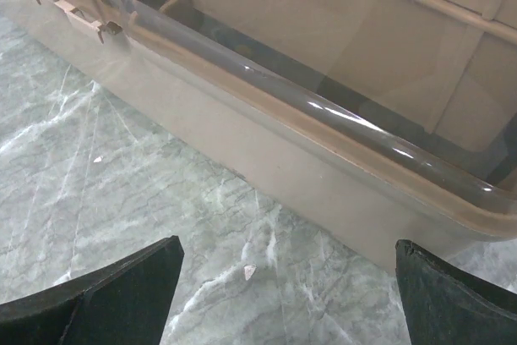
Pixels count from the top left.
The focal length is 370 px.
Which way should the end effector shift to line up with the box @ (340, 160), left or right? Right
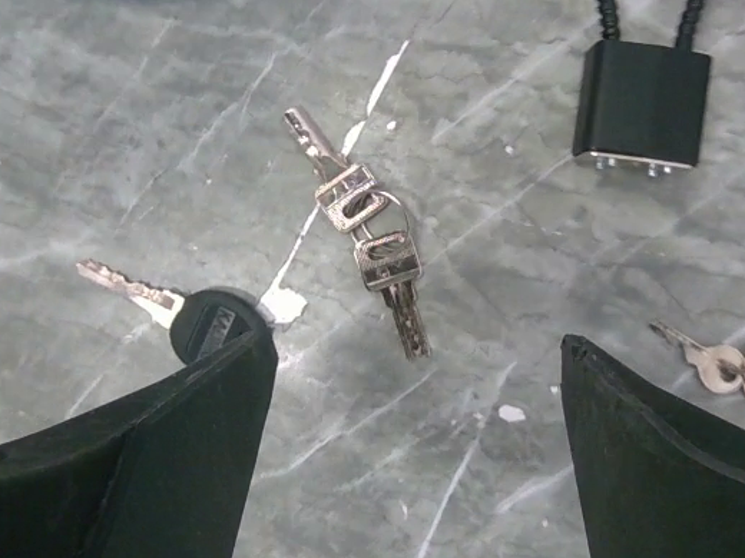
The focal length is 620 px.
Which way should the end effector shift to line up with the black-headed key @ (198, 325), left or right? Left
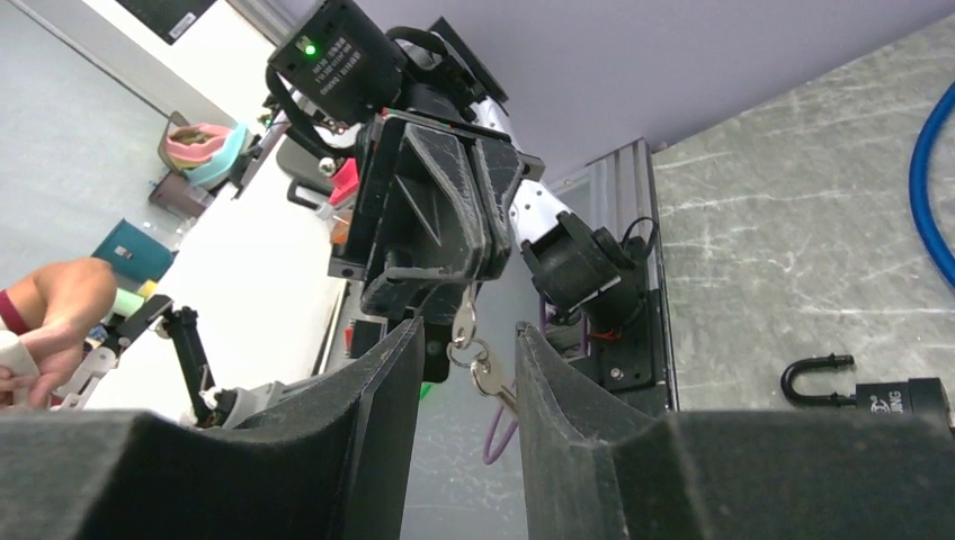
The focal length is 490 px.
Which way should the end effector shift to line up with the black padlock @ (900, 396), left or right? Right
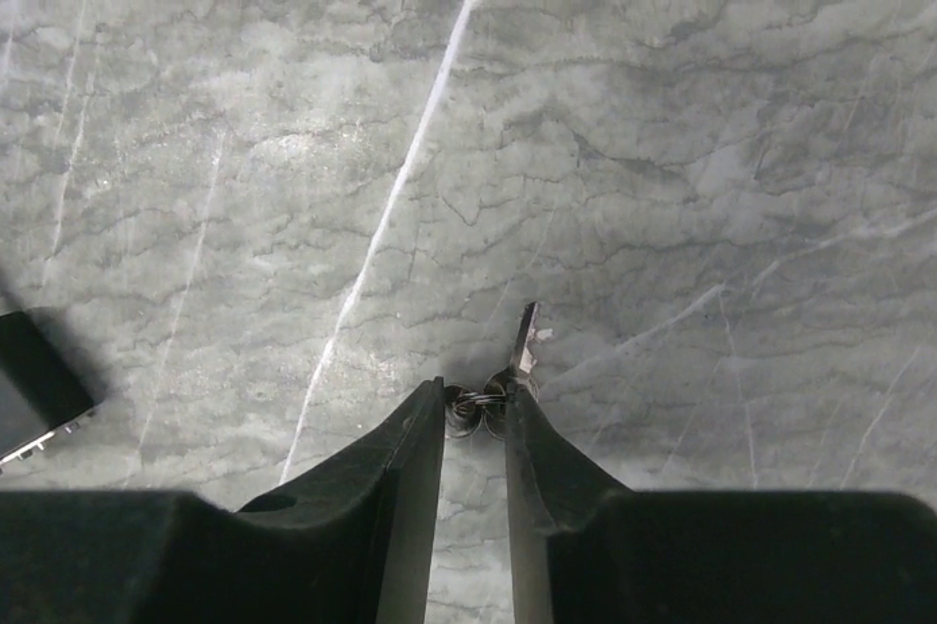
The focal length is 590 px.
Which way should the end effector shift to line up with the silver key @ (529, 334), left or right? Right
